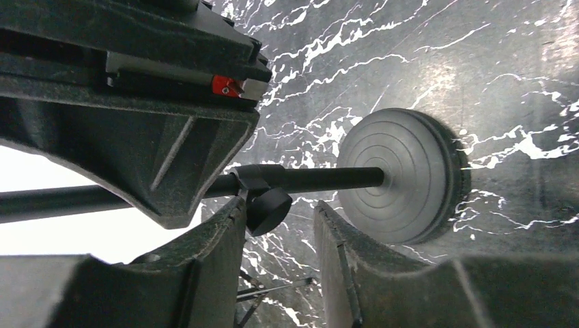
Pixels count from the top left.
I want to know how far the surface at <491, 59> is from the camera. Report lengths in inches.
Around 7.5 inches.
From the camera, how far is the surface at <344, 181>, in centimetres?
Maybe 20.7 centimetres.
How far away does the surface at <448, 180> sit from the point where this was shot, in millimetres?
Its depth is about 202 millimetres.
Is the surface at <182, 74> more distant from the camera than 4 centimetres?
Yes
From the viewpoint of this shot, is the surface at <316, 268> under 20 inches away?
Yes
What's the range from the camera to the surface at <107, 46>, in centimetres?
It's about 6.2 centimetres away.
